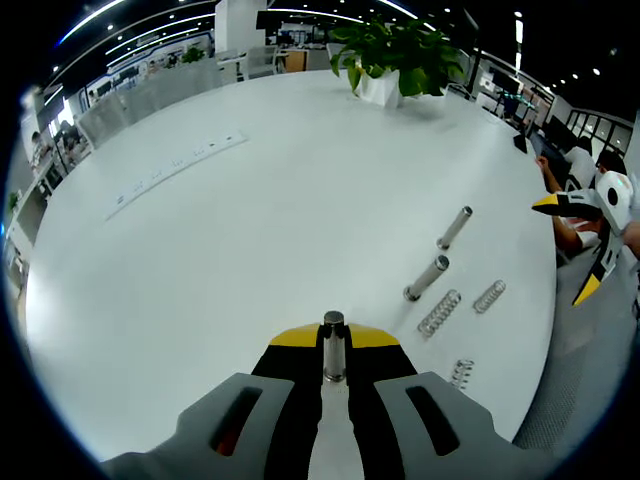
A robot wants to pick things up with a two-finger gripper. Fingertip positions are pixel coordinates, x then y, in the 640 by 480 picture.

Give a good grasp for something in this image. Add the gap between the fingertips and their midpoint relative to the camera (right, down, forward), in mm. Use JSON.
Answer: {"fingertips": [[422, 299], [427, 264]], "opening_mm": 33, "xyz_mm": [79, 39, 156]}

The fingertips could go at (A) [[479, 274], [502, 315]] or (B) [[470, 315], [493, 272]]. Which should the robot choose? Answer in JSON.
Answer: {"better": "A", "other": "slips"}

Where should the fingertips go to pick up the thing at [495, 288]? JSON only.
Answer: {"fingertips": [[476, 276], [501, 316]]}

